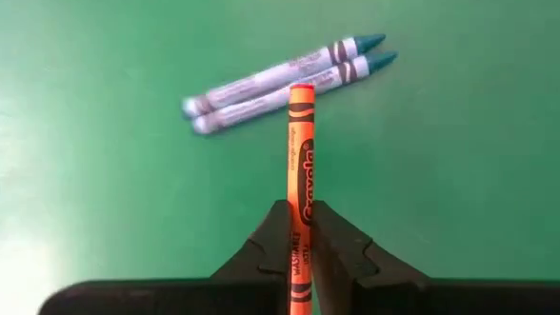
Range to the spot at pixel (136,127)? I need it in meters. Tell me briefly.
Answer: From the lens, the spot at pixel (136,127) is about 0.142 m away.
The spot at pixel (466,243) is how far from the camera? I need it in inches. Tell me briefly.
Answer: In camera coordinates, the spot at pixel (466,243) has a depth of 5.1 in.
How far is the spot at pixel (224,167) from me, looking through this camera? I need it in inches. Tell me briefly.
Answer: The camera sees the spot at pixel (224,167) at a depth of 5.5 in.
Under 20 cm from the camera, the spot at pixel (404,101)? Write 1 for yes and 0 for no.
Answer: 1
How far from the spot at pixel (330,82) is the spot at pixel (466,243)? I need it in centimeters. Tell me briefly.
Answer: Straight-line distance, the spot at pixel (466,243) to the spot at pixel (330,82): 8.7 cm.
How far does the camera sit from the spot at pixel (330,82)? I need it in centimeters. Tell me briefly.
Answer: Seen from the camera, the spot at pixel (330,82) lies at a depth of 12.4 cm.
